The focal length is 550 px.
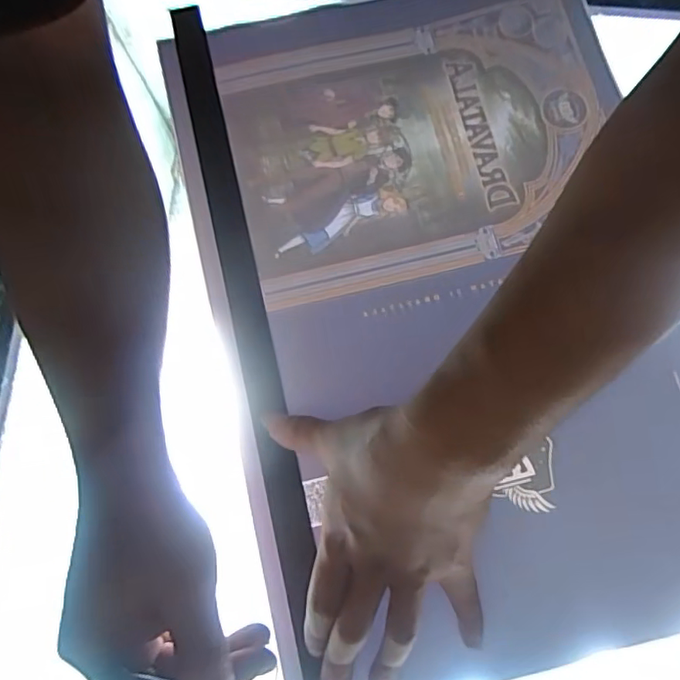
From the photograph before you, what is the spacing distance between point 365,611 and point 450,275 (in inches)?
8.60

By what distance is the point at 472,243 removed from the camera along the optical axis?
0.380m

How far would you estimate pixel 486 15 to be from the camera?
0.426 m

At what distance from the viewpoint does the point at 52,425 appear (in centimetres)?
41.6

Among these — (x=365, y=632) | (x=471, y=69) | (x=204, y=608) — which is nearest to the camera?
(x=204, y=608)

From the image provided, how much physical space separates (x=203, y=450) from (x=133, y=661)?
0.443 feet

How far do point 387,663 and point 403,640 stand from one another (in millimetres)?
24

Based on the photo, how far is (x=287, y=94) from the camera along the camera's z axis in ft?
1.387

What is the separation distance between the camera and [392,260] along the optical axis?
382 millimetres

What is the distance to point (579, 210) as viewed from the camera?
9.34 inches

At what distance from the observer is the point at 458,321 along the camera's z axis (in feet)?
1.189

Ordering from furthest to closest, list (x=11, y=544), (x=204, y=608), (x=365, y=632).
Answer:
1. (x=11, y=544)
2. (x=365, y=632)
3. (x=204, y=608)

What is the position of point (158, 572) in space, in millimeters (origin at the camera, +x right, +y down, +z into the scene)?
(-82, 106, 251)

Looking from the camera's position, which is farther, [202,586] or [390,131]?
[390,131]

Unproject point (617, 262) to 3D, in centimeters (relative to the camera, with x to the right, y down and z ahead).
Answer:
(11.2, -3.1, 21.7)

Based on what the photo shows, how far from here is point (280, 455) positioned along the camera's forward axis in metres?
0.346

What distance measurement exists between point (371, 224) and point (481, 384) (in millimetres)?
189

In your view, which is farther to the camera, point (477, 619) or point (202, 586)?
point (477, 619)

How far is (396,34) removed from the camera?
431mm

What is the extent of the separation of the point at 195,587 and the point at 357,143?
307 mm

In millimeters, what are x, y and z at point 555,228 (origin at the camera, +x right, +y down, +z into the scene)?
(98, -50, 247)

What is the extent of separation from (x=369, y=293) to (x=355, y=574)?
181mm

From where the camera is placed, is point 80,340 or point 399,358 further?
point 399,358
